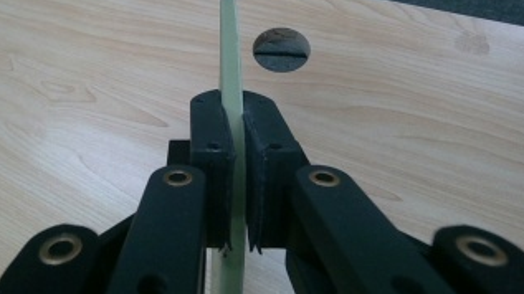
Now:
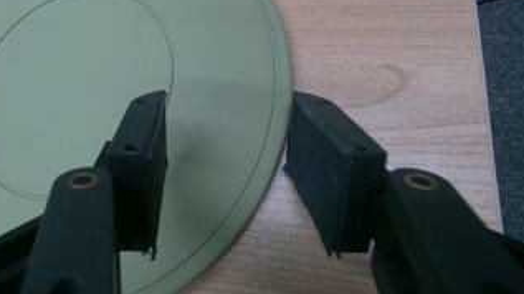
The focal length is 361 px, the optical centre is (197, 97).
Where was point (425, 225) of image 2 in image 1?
on the gripper
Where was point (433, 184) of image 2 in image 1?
on the gripper
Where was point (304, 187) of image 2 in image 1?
on the gripper
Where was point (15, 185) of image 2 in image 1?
out of view
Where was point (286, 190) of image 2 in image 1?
out of view
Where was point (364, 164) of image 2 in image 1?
on the gripper
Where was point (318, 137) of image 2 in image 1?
on the gripper
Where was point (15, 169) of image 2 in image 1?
out of view
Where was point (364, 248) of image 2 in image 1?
on the gripper
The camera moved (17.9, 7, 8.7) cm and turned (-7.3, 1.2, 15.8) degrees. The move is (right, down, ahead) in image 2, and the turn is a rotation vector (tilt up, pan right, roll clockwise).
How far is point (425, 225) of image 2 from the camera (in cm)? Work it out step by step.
In image 1: it moves with the camera, so can't triangulate
Estimated depth ≈ 5.5 cm
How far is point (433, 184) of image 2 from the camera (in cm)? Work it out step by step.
In image 1: it moves with the camera, so can't triangulate
Estimated depth ≈ 6.5 cm
